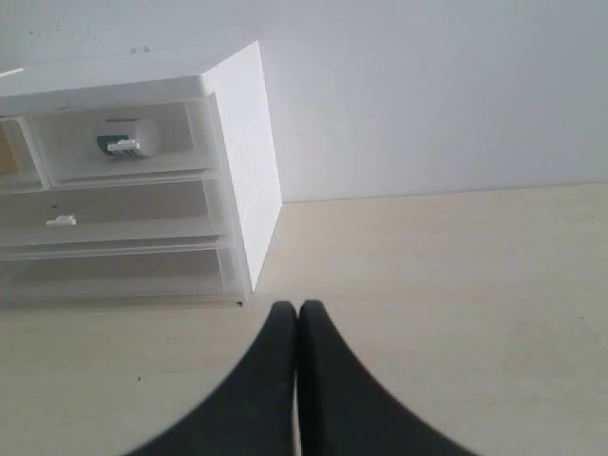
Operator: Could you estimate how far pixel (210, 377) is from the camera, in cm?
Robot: 40.6cm
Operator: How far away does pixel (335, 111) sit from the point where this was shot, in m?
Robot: 0.641m
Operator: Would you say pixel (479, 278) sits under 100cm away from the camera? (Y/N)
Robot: Y
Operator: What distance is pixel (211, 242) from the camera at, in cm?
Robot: 47.9cm
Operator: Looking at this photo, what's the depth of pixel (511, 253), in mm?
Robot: 517mm
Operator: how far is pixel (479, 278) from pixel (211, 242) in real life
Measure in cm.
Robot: 27.7cm
